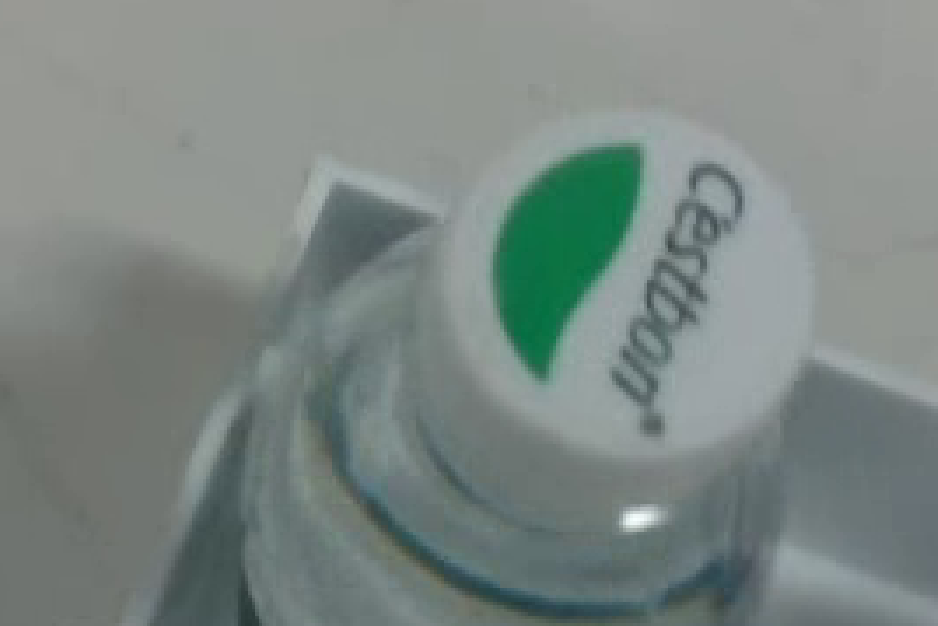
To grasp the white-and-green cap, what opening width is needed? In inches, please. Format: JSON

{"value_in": 1.4}

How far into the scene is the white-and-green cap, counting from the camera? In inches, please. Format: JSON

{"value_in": 6.6}

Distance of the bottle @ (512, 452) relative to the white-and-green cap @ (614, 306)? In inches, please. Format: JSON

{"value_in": 0.6}

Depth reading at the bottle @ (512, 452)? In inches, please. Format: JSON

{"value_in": 6.8}

